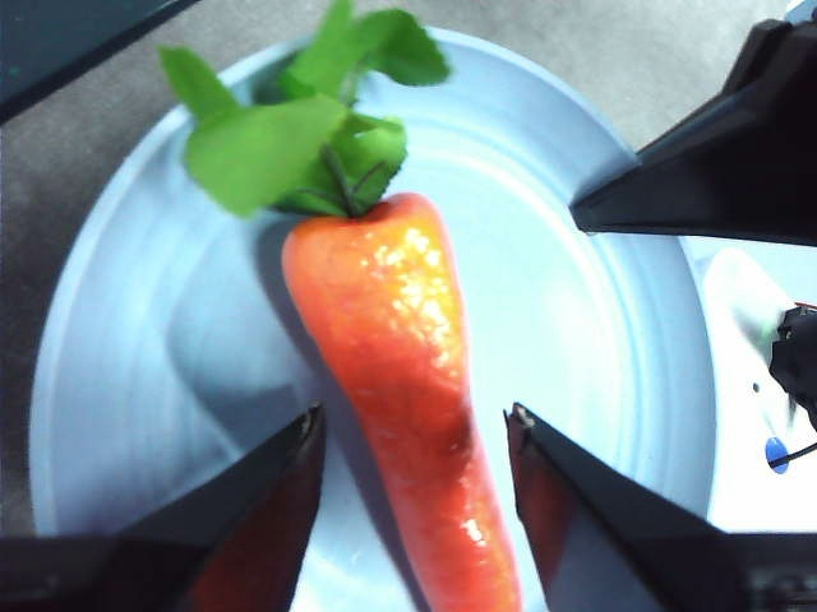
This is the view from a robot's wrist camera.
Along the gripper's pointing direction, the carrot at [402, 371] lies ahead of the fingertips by 1.8 centimetres.
